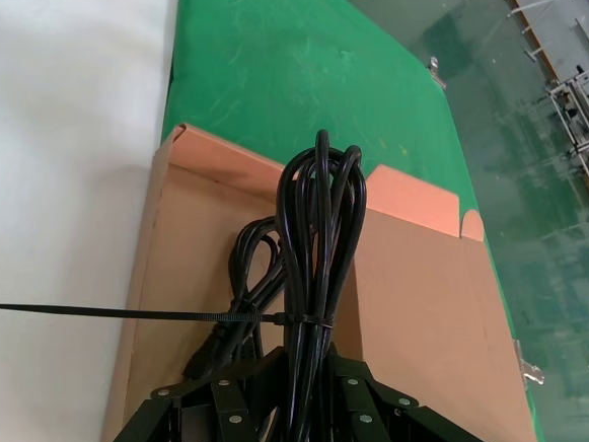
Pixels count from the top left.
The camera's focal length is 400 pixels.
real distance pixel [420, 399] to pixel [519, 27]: 652 cm.
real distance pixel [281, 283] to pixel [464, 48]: 398 cm.
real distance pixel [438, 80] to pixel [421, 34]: 256 cm.
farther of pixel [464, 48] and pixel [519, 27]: Pixel [519, 27].
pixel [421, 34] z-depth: 303 cm.
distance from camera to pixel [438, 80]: 84 cm.
